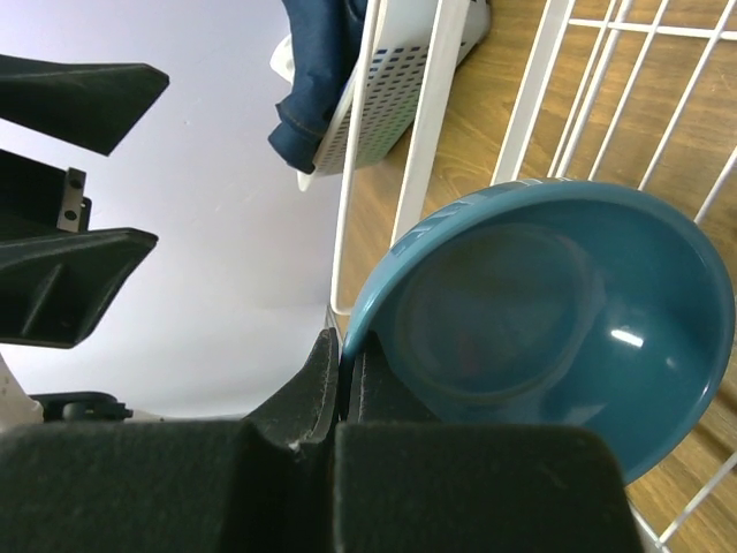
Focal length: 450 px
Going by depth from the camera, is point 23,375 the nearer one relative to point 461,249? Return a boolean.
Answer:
false
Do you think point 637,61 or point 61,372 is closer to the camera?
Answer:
point 637,61
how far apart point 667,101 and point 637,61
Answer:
2.4 cm
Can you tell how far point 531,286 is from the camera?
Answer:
15.9 cm
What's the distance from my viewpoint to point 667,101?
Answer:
21.3 cm
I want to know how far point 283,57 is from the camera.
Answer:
60.1 cm
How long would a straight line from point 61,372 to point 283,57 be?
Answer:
70.1 cm
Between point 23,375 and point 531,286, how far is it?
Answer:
97.6 cm
